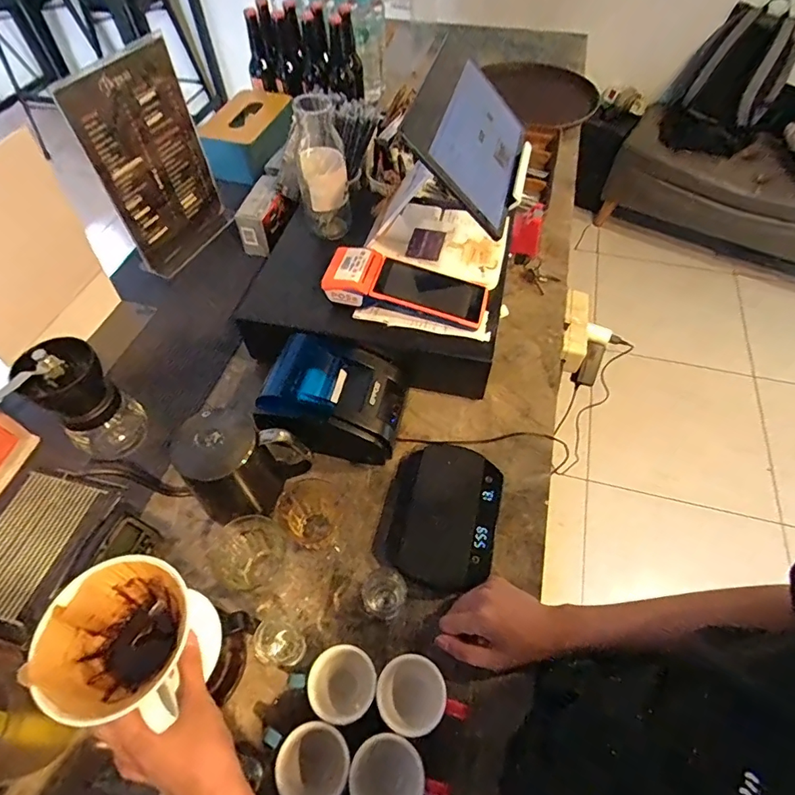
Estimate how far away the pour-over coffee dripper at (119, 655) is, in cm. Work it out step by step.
Opposite edges: (29, 644), (221, 643)
Real span ≈ 15.9 cm
Span in the image = √((221 - 29)² + (644 - 643)²) = 192 px
Focal length ≈ 470 px
Distance from the camera = focal length · real span / span in the image = 470 · 15.9 / 192 = 38.9 cm
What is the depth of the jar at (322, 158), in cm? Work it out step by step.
Opposite edges: (312, 93), (330, 240)
Real span ≈ 21.9 cm
Span in the image = √((330 - 312)² + (240 - 93)²) = 148 px
Distance from the camera = focal length · real span / span in the image = 470 · 21.9 / 148 = 69.5 cm
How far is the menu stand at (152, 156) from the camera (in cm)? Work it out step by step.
Opposite edges: (99, 60), (198, 253)
Real span ≈ 35.0 cm
Span in the image = √((198 - 99)² + (253 - 60)²) = 217 px
Distance from the camera = focal length · real span / span in the image = 470 · 35.0 / 217 = 75.8 cm
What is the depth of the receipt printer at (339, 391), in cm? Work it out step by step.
Opposite edges: (265, 379), (400, 421)
Real span ≈ 19.2 cm
Span in the image = √((400 - 265)² + (421 - 379)²) = 141 px
Distance from the camera = focal length · real span / span in the image = 470 · 19.2 / 141 = 64.0 cm
